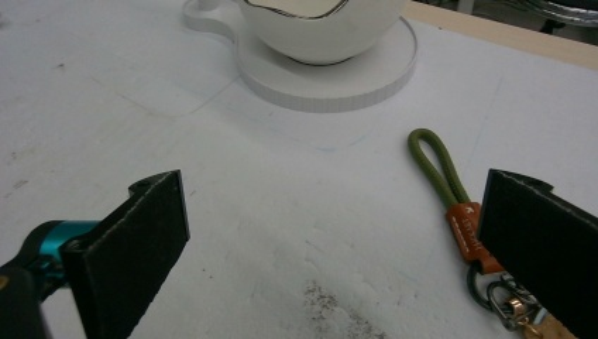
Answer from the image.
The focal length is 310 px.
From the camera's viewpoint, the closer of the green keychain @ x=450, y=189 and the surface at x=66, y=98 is the green keychain @ x=450, y=189.
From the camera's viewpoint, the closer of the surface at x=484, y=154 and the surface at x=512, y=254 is the surface at x=512, y=254.
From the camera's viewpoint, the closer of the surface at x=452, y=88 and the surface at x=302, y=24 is the surface at x=302, y=24.
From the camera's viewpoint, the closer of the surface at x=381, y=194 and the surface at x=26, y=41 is the surface at x=381, y=194.
